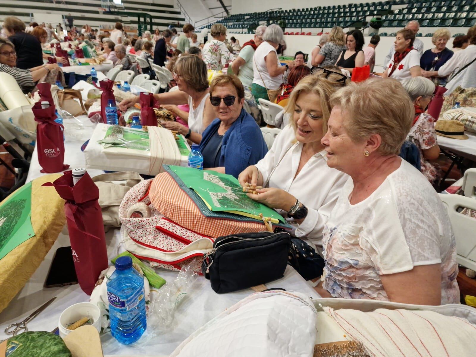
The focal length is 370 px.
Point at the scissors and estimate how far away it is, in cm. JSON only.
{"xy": [23, 323], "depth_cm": 81.8}
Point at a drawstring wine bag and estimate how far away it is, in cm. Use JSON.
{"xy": [84, 227], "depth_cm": 85.5}
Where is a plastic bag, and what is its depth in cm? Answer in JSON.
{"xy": [172, 297], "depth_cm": 88.6}
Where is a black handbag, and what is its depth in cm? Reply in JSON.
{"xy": [246, 260], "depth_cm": 90.1}
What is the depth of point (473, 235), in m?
1.181
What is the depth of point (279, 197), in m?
1.163
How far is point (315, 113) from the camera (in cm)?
127.3
